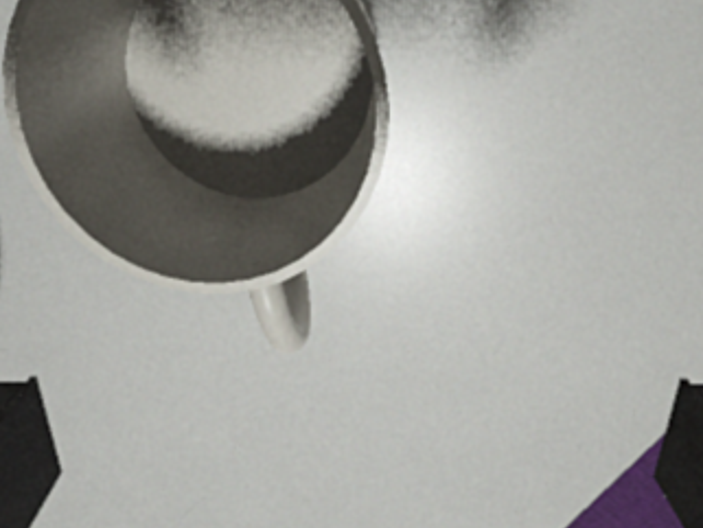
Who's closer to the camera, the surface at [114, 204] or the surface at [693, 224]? The surface at [114, 204].
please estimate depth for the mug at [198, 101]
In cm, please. Roughly 21.9 cm.
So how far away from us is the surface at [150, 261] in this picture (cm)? Roughly 16.7 cm.
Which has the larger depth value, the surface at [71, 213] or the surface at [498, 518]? The surface at [498, 518].
